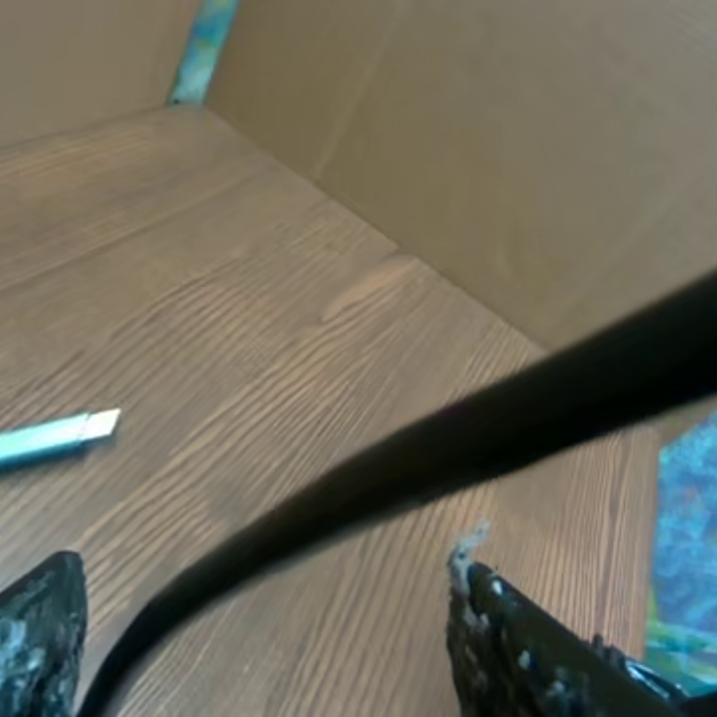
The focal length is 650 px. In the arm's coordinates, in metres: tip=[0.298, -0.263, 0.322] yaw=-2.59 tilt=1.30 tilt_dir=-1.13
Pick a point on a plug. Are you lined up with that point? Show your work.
Plug: pixel (58, 439)
Where the gripper would land if it went straight down: below the image
Gap right in the image ≈ -0.044 m
Gap up in the image ≈ 0.267 m
Image right, in the arm's axes = (cos(yaw), sin(yaw)) = (cos(-2.59), sin(-2.59)) = (-0.852, -0.524)
Image up, in the arm's axes = (-sin(yaw), cos(yaw)) = (0.524, -0.852)
Move = gap right × image right + gap up × image up = -0.044 × (-0.852, -0.524) + 0.267 × (0.524, -0.852) = (0.177, -0.204) m
Target = tip + move = (0.298, -0.263) + (0.177, -0.204) = (0.475, -0.467) m
Distance to move = √(0.177² + (-0.204)²) = 0.270 m
Lined up (within 0.02 m)? 0.270 ≥ 0.02, so no
